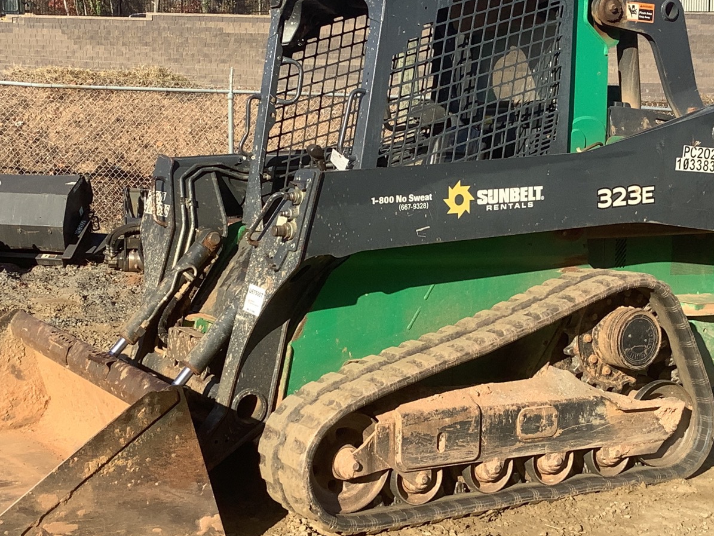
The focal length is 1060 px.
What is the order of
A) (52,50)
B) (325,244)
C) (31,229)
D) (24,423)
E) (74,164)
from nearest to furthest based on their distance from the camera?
(325,244), (24,423), (31,229), (74,164), (52,50)

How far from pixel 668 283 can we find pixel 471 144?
1.50m

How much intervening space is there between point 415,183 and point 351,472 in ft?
3.87

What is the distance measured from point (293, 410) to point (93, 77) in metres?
19.8

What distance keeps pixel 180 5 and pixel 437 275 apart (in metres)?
26.9

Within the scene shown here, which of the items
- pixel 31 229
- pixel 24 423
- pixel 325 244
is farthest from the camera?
pixel 31 229

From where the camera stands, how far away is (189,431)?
387cm

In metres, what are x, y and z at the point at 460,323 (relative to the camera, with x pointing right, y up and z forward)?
(0.46, -0.24, 4.66)

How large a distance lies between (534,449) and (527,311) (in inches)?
23.7

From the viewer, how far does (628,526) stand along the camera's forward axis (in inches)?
186

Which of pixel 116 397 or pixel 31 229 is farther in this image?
pixel 31 229

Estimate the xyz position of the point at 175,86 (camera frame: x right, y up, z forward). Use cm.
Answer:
(-389, 389, 2274)

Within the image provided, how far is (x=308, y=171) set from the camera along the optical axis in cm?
403

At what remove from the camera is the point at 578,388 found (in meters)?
4.80

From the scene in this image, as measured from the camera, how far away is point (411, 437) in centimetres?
427

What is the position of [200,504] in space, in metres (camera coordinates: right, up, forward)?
(-0.58, -0.87, 3.92)

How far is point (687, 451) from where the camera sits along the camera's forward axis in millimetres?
5243

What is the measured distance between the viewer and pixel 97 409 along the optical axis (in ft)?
15.1

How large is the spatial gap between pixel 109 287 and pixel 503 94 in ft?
18.7

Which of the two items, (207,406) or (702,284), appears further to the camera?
(702,284)

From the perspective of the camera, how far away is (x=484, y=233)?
4.43 metres

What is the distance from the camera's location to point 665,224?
492cm

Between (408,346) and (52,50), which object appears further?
(52,50)
